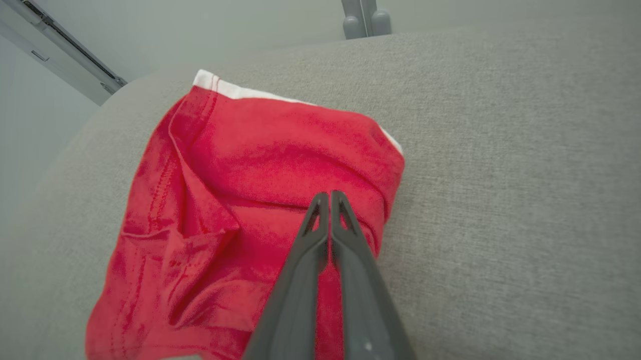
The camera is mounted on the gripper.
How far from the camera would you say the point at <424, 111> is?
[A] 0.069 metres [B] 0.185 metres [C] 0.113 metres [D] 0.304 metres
B
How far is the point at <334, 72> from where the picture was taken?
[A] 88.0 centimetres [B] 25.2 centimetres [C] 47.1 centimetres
B
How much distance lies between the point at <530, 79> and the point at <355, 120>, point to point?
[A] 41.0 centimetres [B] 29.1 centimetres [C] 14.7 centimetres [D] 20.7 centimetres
C
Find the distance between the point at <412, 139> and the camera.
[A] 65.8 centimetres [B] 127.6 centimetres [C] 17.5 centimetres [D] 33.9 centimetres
C
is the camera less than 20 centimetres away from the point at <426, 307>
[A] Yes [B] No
A
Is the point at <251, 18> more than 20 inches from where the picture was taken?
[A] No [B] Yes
B
